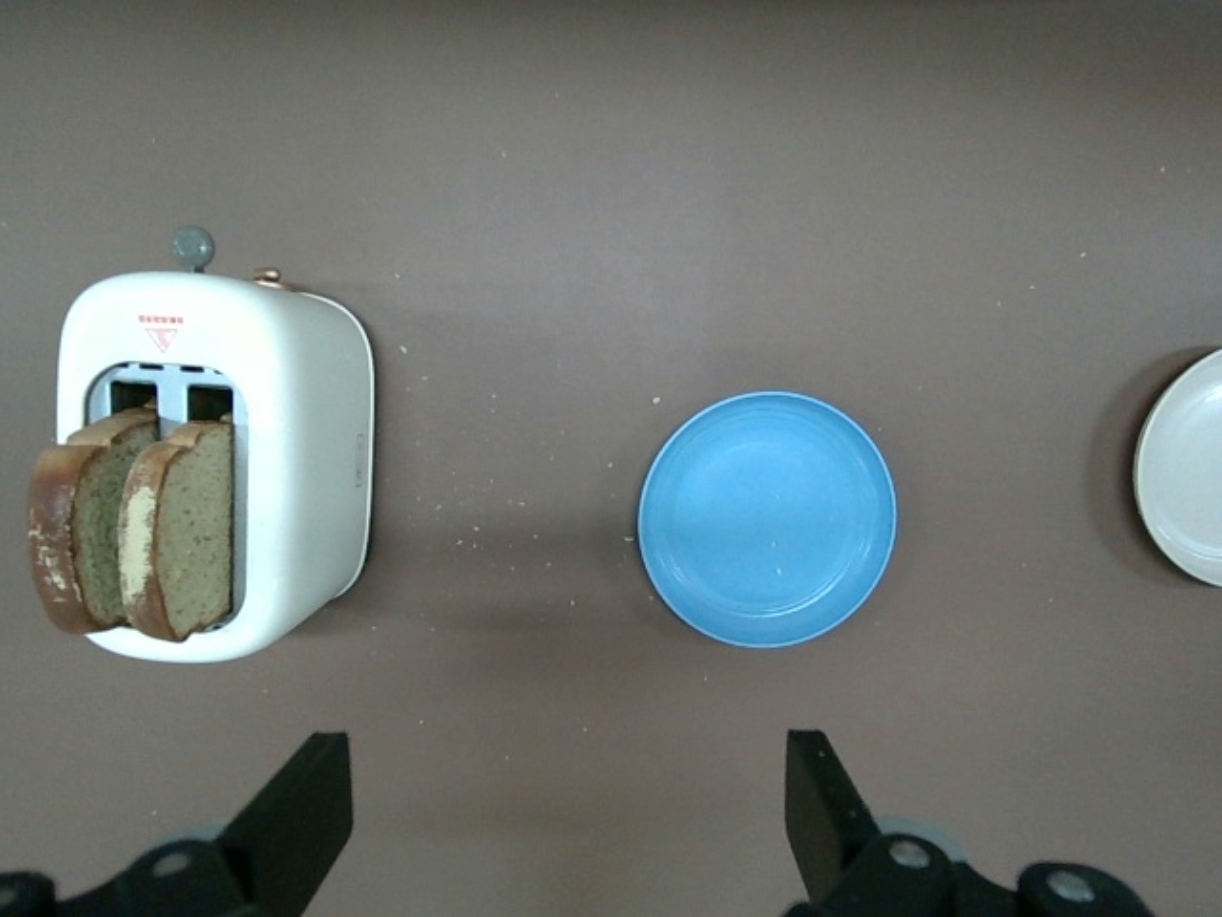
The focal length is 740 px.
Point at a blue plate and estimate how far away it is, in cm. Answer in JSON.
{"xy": [764, 518], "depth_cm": 58.1}
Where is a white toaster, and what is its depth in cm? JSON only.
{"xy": [289, 461], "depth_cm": 41.6}
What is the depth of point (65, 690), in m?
0.586
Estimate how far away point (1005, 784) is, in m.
0.620
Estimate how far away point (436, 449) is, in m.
0.572
